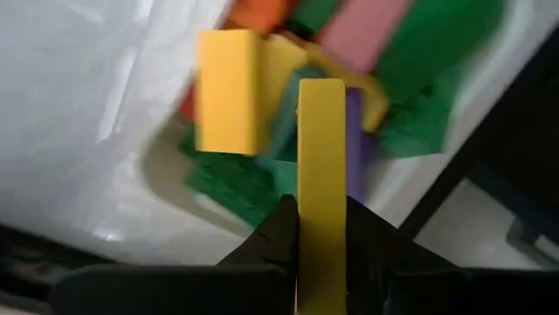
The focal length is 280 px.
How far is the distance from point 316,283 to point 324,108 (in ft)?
0.168

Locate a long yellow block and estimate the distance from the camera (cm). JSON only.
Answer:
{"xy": [322, 175], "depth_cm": 8.4}

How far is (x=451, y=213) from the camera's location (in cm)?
29.6

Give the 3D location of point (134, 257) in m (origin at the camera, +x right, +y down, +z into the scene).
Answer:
(-0.148, 0.098, 0.282)

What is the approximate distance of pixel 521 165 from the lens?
0.276m

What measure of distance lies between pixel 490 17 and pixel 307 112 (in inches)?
4.94

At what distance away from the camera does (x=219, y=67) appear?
142 mm

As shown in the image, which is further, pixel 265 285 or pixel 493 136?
pixel 493 136

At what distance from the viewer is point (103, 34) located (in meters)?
0.202

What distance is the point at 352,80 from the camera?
14.4 cm

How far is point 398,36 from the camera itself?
14.2cm

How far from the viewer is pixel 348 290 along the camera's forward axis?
0.264 feet

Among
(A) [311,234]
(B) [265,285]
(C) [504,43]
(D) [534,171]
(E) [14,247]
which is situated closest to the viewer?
(B) [265,285]

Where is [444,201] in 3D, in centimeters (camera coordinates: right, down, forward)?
(16.6, 4.3, 28.8)

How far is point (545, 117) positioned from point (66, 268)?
18.12 inches

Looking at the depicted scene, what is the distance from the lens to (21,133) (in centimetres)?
22.4

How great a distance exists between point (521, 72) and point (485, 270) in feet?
0.932

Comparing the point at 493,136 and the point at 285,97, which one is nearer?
the point at 285,97
